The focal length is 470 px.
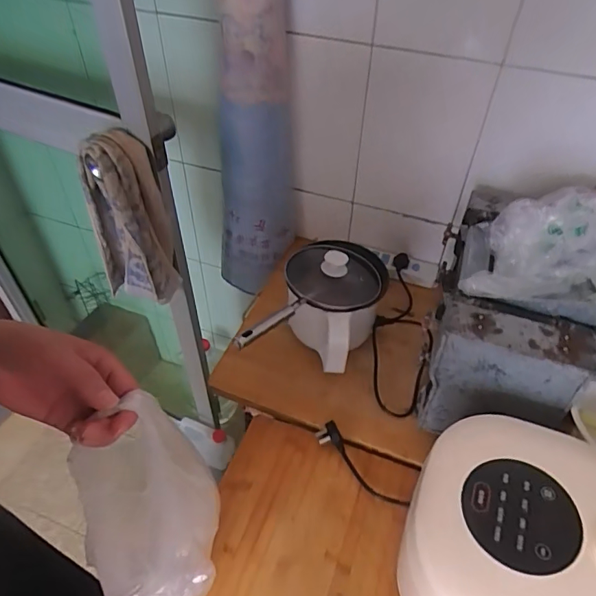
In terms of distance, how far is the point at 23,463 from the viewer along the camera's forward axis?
1412 mm

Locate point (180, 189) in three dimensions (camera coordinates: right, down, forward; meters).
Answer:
(-0.253, -0.234, 1.023)

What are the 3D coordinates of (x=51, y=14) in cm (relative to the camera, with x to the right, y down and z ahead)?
(-42.7, -48.9, 81.8)

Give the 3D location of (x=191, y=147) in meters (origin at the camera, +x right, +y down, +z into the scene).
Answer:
(-0.207, -0.293, 0.919)

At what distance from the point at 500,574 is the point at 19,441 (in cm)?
145.8

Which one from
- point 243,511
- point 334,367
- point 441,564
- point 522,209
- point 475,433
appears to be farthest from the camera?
point 334,367

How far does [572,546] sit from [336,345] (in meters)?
0.388

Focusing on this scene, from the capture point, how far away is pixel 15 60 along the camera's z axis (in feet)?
3.115

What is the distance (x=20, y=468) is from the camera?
140.2 centimetres

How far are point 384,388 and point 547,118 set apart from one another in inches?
20.07

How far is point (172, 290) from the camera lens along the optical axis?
89.4 centimetres

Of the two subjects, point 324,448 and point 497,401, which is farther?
point 324,448

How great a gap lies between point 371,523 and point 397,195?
2.240ft

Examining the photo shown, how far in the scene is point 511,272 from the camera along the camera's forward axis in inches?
23.70

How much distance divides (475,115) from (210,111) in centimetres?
46.4

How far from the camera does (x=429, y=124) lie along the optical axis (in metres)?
0.877

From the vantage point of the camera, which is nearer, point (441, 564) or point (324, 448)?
point (441, 564)

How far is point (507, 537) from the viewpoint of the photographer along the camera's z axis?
0.461 m

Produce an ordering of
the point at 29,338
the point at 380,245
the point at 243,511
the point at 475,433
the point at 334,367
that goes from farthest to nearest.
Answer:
1. the point at 380,245
2. the point at 334,367
3. the point at 243,511
4. the point at 475,433
5. the point at 29,338

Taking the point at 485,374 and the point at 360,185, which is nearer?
the point at 485,374

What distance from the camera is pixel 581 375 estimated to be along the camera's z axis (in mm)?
542

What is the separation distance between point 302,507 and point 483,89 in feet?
2.344

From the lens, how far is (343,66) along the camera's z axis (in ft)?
2.520
